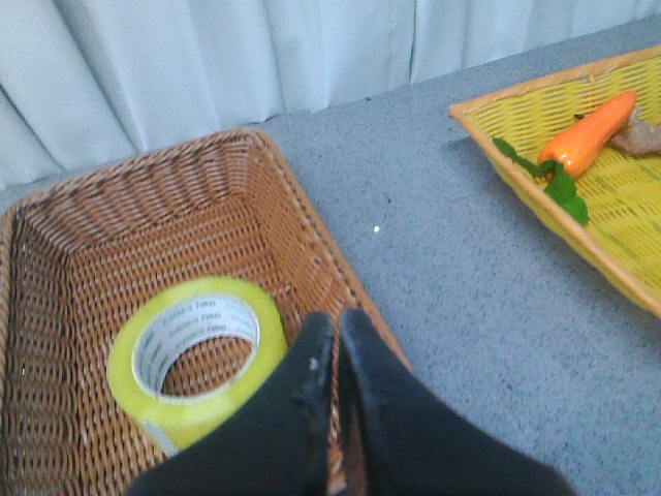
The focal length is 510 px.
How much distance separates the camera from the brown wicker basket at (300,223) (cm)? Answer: Approximately 39.9 cm.
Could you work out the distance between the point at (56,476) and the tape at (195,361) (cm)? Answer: Close to 10.8 cm.
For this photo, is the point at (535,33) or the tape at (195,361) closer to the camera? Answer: Looks like the tape at (195,361).
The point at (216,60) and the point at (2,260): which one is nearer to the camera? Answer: Going with the point at (2,260).
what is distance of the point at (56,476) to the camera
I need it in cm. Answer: Depth: 31.4 cm.
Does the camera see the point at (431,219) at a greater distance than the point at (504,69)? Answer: nope
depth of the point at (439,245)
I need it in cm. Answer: That's 45.2 cm.
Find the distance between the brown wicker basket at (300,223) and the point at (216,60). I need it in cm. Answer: Just about 25.4 cm.
